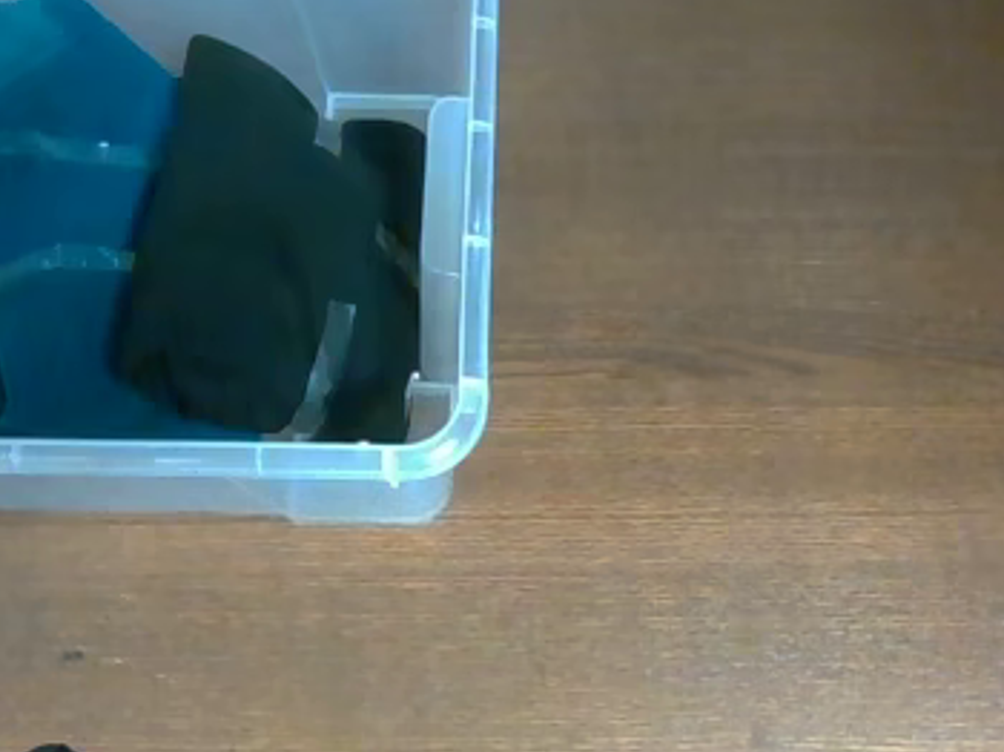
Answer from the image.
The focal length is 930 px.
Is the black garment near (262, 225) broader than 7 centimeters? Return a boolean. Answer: true
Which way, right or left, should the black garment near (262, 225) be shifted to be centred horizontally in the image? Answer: right
